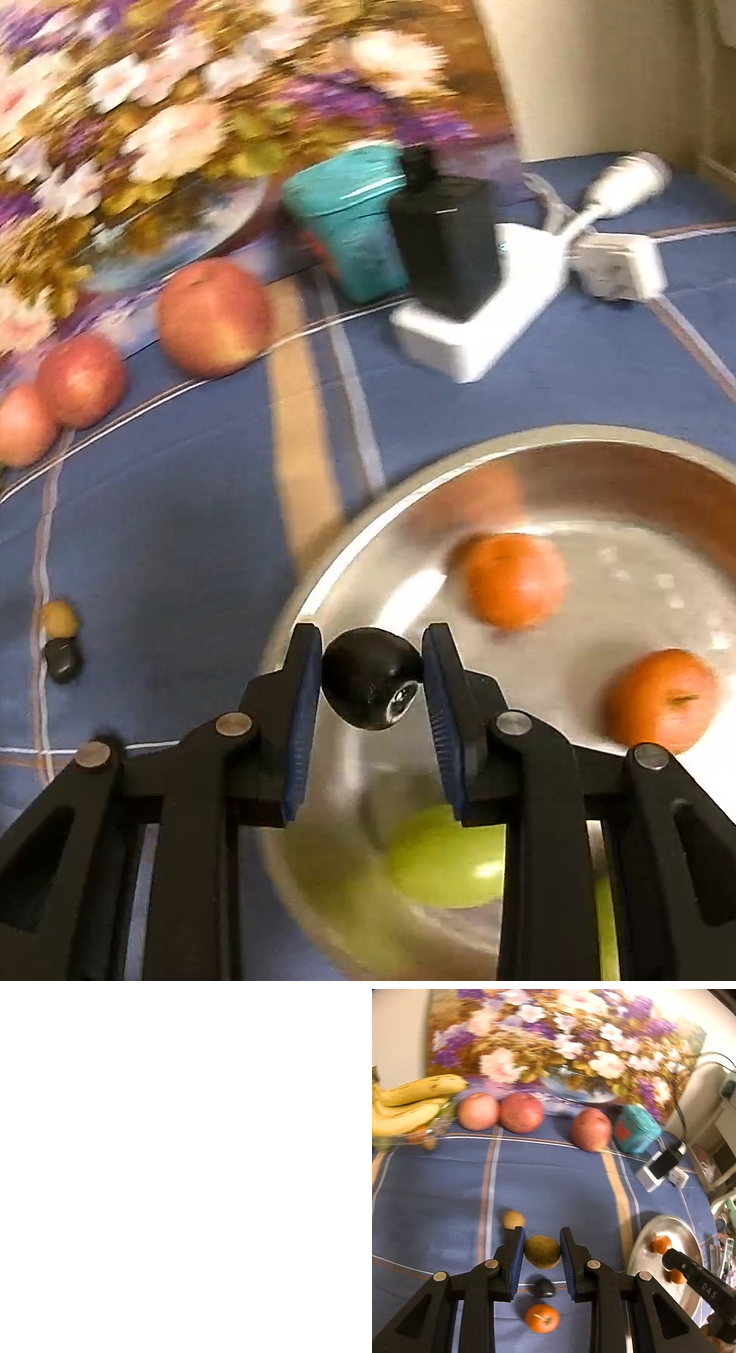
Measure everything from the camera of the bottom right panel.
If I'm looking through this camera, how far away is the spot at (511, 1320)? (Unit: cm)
13.8

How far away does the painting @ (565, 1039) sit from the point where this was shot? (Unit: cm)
24.2

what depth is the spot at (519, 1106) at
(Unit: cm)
26.4

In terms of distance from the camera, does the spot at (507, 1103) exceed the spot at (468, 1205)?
Yes.

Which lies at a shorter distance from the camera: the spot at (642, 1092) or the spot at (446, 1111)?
spot at (446, 1111)

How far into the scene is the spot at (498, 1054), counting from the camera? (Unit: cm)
24.4

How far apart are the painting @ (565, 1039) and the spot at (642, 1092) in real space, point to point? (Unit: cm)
20.8

